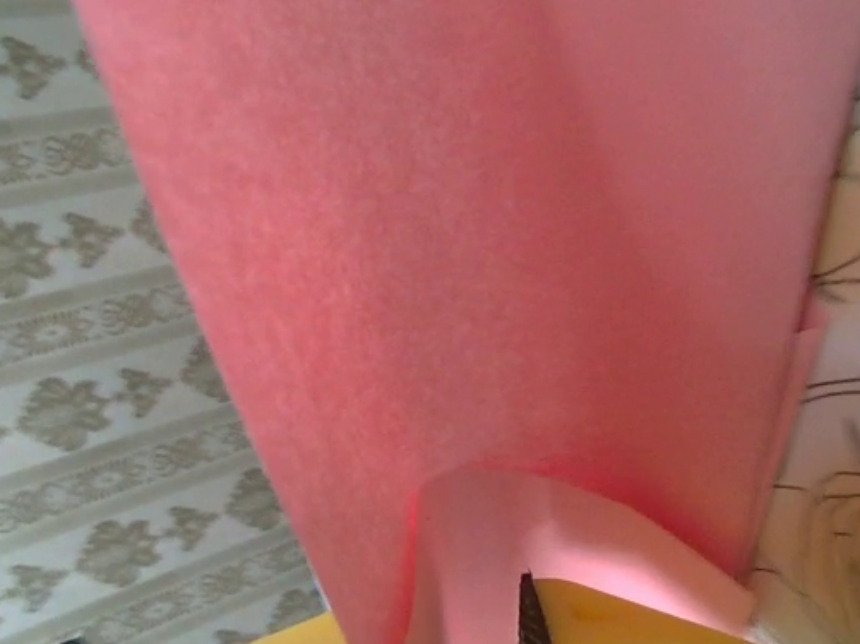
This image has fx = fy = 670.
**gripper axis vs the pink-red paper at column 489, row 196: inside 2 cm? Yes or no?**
no

